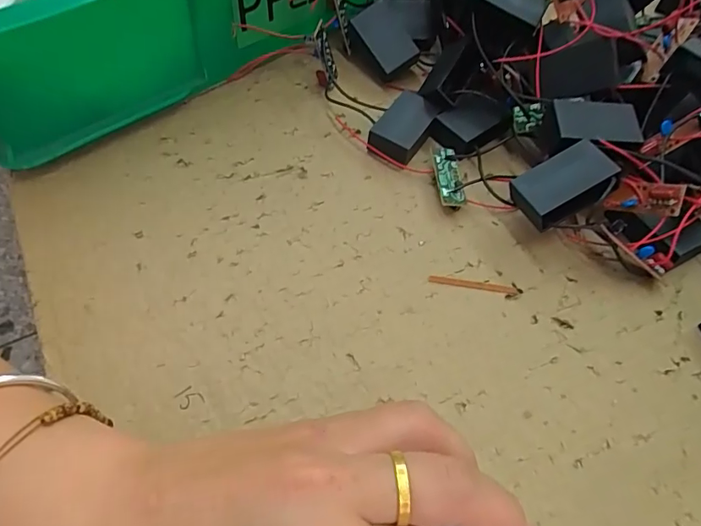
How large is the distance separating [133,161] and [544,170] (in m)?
0.24

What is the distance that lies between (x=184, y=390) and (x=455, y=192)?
0.595ft

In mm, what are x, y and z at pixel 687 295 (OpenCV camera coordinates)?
(185, 18, 262)

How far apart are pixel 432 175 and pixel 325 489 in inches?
8.45

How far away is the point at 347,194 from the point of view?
11.41 inches

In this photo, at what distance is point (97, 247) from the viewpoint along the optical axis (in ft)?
0.86

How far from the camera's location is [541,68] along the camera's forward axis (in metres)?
0.29

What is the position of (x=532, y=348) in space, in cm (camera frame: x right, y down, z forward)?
(9.2, 4.3, 24.1)

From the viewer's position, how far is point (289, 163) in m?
0.30

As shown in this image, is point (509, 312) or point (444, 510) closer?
point (444, 510)

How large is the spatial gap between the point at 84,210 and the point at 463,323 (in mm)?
224

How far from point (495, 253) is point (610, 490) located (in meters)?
0.13

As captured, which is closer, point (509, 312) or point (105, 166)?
point (509, 312)

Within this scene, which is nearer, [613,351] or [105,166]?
[613,351]

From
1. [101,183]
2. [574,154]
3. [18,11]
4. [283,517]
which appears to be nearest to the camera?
[283,517]

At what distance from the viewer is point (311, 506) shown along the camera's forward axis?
0.403ft

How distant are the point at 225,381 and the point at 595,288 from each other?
0.20m

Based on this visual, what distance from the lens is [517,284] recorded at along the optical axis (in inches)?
10.21

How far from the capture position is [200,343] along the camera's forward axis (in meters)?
0.23

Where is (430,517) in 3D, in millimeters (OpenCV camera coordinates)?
(22, 70, 131)

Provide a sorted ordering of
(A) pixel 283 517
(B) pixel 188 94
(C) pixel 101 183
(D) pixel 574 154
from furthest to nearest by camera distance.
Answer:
(B) pixel 188 94 > (C) pixel 101 183 > (D) pixel 574 154 > (A) pixel 283 517

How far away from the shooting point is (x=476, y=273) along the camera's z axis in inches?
10.39

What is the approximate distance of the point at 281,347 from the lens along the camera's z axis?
0.24m
